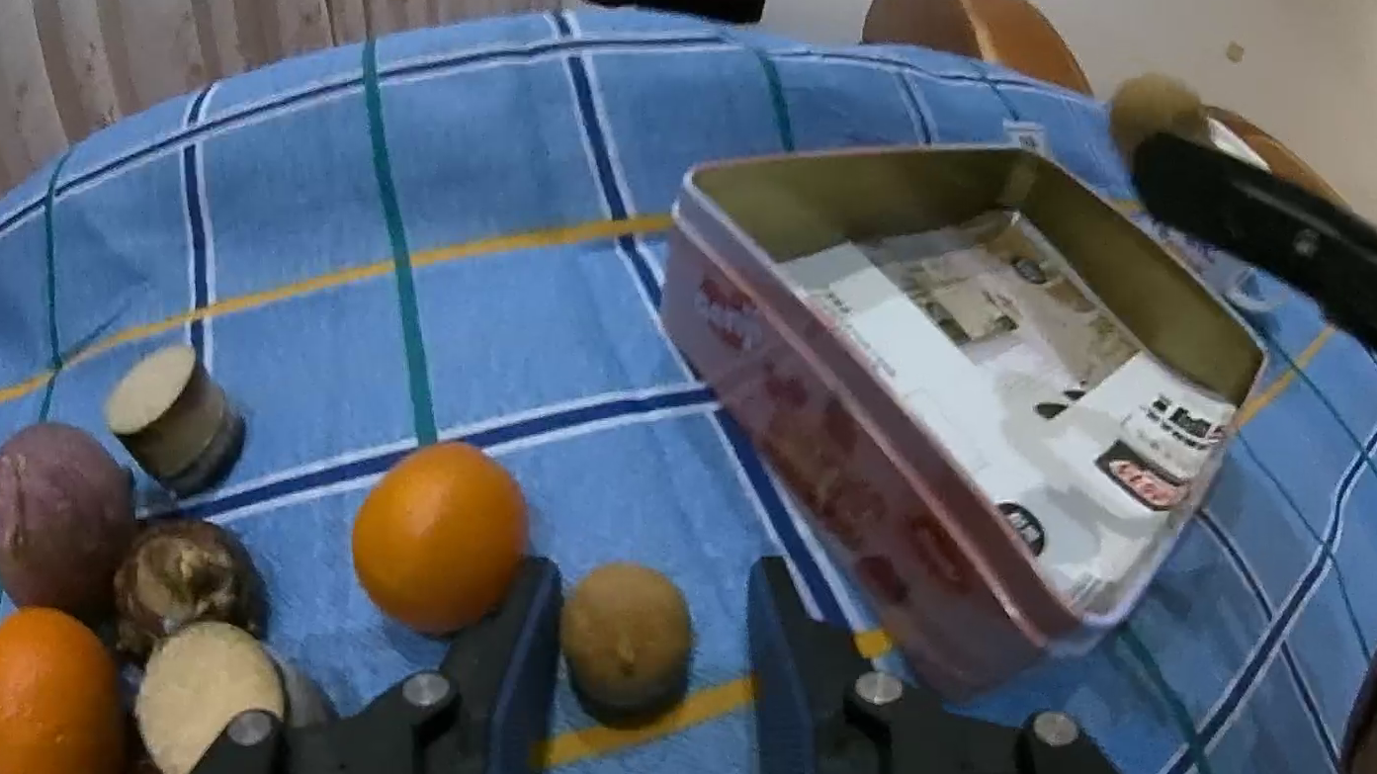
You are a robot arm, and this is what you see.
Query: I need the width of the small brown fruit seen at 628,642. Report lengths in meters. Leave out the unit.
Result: 0.024
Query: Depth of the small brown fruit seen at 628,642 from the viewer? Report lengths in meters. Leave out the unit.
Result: 0.099
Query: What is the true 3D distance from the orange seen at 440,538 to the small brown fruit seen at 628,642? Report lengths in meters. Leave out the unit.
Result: 0.038
